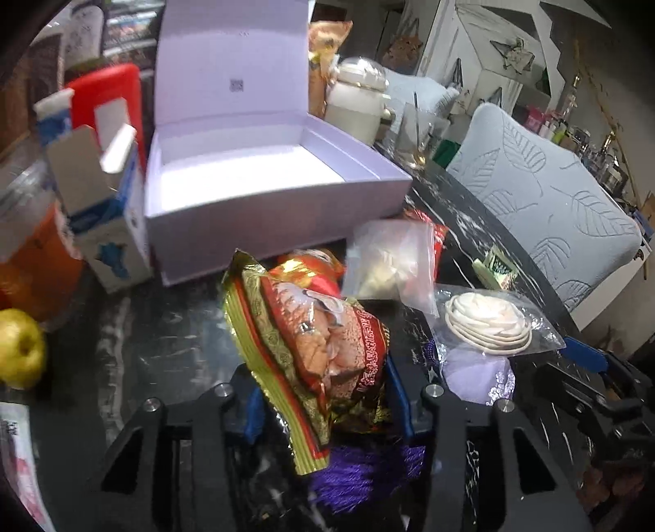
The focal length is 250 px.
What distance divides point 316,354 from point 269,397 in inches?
0.91

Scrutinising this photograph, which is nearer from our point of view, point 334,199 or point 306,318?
point 306,318

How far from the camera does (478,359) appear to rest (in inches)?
4.99

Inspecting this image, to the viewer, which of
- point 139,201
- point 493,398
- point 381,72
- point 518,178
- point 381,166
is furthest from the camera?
point 518,178

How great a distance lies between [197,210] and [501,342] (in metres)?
0.207

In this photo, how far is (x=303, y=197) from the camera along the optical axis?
0.547ft

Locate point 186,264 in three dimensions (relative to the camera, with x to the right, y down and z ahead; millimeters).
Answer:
(-94, -8, 151)

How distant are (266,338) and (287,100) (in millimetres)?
354

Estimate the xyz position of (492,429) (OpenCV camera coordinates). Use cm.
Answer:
(5.2, 4.8, 5.5)

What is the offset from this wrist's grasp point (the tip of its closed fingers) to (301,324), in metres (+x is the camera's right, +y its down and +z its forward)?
(-0.008, -0.019, -0.051)

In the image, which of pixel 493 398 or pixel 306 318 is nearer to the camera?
pixel 306 318

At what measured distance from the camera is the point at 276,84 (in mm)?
276

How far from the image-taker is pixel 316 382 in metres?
0.075

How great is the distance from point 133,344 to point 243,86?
330 mm

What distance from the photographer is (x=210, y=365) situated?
12.7cm

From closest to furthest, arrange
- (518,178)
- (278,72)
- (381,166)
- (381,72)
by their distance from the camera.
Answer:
(381,166) → (278,72) → (381,72) → (518,178)

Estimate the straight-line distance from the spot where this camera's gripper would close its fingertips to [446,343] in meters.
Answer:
0.073

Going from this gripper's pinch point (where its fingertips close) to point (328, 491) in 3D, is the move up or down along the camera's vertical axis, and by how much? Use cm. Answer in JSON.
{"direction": "down", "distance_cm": 7.0}

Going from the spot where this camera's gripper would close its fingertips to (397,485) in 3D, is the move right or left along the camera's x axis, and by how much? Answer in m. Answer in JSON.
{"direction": "right", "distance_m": 0.037}

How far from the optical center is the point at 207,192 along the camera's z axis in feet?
0.754

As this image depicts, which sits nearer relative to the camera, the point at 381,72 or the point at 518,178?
the point at 381,72

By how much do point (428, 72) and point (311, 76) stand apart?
1.819 metres

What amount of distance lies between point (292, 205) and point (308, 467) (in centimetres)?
15.2

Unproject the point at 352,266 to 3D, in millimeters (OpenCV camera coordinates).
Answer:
(18, -7, 174)

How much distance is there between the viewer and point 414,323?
177 millimetres

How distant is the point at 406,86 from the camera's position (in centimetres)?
61.9

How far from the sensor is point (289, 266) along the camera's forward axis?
0.449 ft
